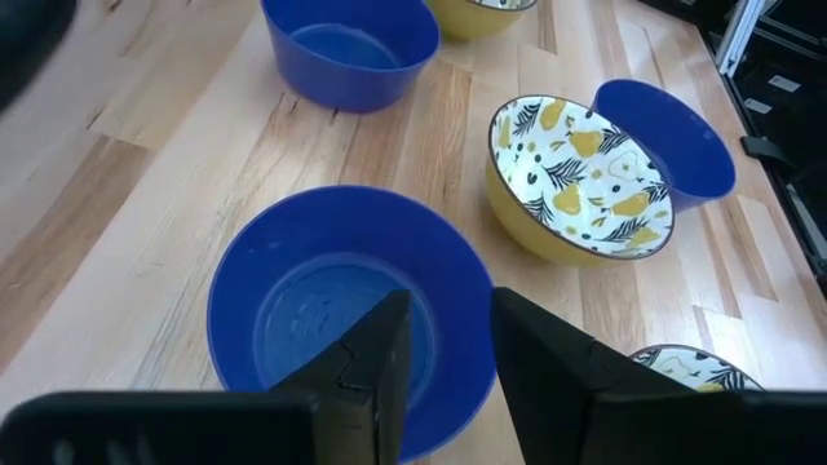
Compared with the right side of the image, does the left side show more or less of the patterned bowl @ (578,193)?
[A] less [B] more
A
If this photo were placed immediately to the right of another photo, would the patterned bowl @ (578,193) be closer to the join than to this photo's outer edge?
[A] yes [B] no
B
